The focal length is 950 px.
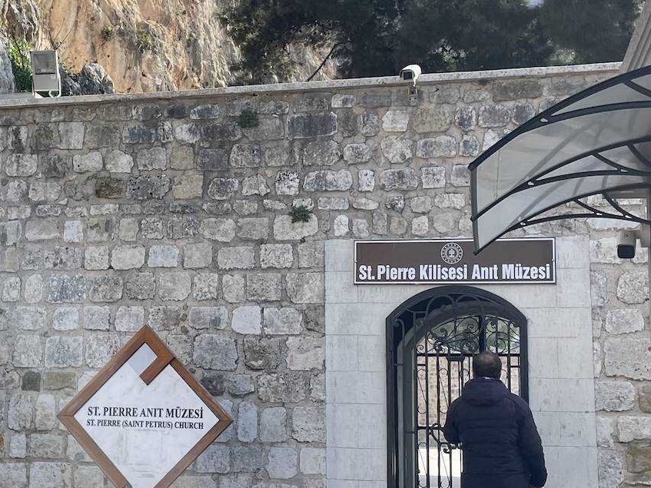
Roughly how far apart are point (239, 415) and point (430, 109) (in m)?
2.81

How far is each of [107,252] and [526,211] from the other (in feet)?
13.2

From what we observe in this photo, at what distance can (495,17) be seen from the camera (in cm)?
1473

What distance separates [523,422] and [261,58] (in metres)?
12.3

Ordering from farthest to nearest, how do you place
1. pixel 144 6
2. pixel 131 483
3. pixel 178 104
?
1. pixel 144 6
2. pixel 178 104
3. pixel 131 483

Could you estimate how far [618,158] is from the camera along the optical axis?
461cm

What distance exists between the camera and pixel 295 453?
727 cm

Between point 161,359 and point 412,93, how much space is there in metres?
2.81

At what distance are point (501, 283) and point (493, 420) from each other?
1478 mm

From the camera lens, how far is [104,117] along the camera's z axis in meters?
7.98

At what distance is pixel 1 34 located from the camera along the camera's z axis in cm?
1651

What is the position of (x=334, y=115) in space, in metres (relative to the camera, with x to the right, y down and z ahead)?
(0.07, -1.02, 7.59)

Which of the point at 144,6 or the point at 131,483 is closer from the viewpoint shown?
the point at 131,483

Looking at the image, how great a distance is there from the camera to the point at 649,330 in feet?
22.7

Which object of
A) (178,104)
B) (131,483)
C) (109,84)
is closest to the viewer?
(131,483)

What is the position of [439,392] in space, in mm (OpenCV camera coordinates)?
(878, 1144, 7304)

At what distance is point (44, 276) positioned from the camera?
788 cm

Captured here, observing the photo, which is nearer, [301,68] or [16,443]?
[16,443]

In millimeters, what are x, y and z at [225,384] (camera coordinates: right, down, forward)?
(-785, 1106, 7461)

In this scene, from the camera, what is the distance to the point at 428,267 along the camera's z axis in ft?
23.8

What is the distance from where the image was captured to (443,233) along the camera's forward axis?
23.9 feet

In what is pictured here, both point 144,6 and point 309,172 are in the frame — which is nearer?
point 309,172

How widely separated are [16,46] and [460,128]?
12124 mm
